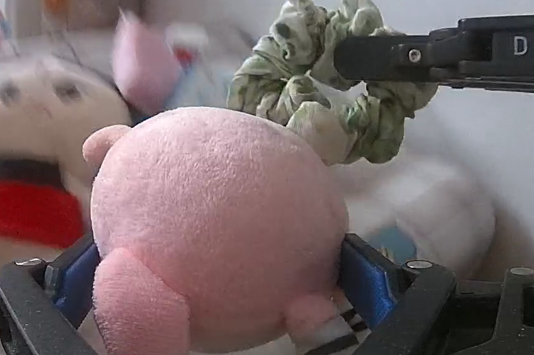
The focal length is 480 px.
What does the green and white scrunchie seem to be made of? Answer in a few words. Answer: Gathered, patterned fabric.
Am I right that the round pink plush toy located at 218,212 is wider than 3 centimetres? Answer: Yes.
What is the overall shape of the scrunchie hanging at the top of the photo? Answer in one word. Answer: Ring
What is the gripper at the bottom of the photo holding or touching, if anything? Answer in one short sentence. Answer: It is holding a pink plush toy between its jaws.
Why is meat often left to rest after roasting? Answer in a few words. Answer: To help it keep its juices.
